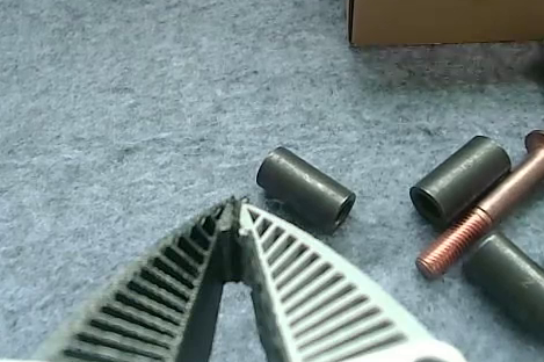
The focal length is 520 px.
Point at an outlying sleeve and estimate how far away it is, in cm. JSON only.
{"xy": [305, 188], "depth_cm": 18.9}
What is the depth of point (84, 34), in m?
0.26
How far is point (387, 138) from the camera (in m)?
0.21
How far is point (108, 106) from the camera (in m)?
0.24
